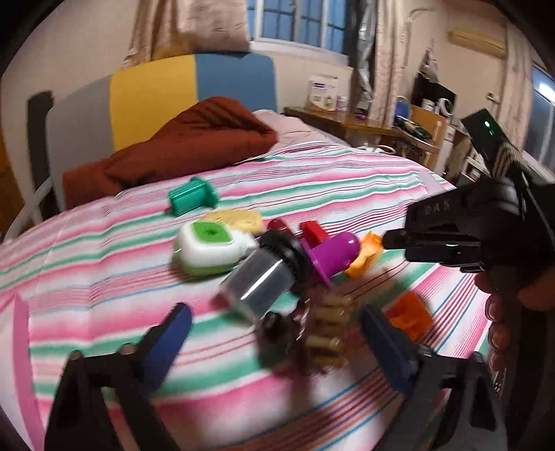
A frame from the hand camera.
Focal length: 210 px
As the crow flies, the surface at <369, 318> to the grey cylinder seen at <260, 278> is 0.092 m.
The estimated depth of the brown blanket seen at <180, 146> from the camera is 0.359 m.
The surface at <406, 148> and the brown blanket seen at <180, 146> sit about 1.807 m from each other.
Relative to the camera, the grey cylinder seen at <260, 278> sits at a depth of 0.164 m.
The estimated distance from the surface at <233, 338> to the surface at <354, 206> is 0.275 m.
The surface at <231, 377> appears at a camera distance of 0.134 m.
